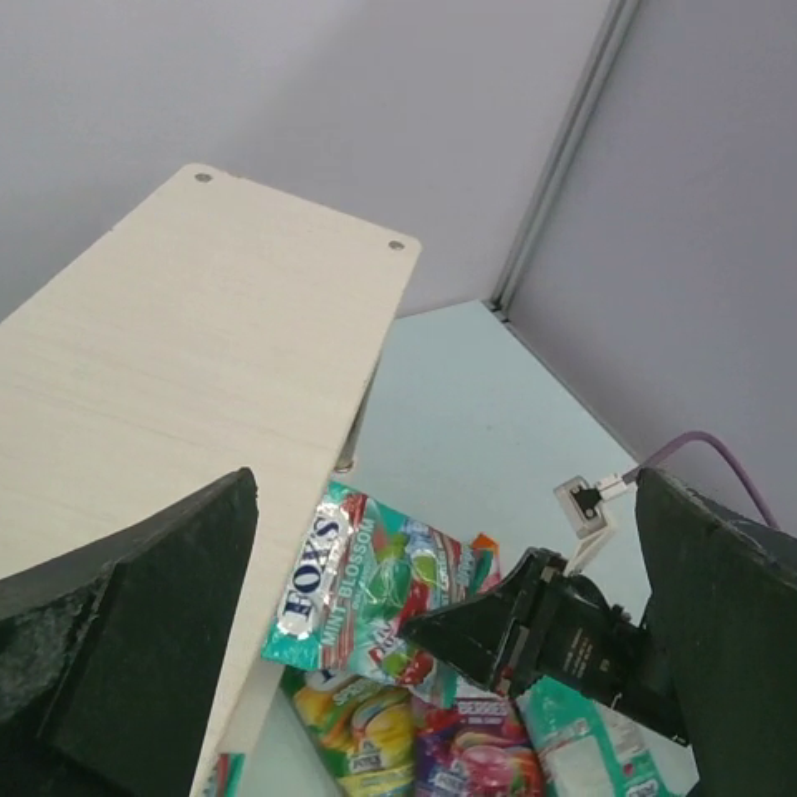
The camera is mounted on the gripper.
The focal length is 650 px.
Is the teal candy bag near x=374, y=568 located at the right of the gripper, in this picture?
No.
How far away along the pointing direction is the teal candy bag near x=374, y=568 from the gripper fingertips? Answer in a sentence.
Only counting the approach direction, the teal candy bag near x=374, y=568 is forward of the fingertip plane by 0.130 m.
